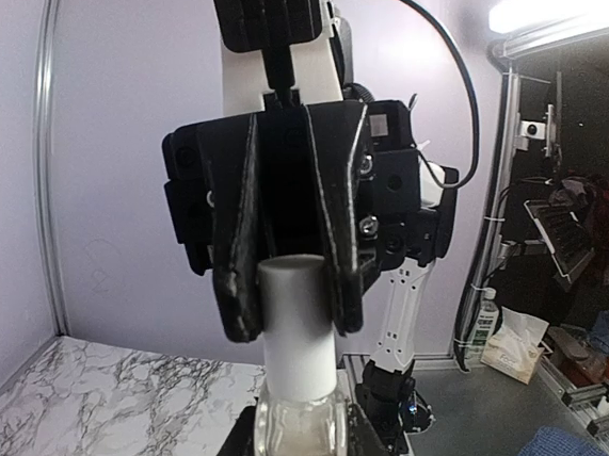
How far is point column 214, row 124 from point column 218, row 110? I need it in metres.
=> 0.602
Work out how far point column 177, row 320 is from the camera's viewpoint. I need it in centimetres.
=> 77.6
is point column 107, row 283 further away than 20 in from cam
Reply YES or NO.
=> YES
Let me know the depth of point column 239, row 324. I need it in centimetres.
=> 6.4
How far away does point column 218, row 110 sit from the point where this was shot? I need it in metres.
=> 0.665
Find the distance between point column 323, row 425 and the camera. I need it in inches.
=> 2.9
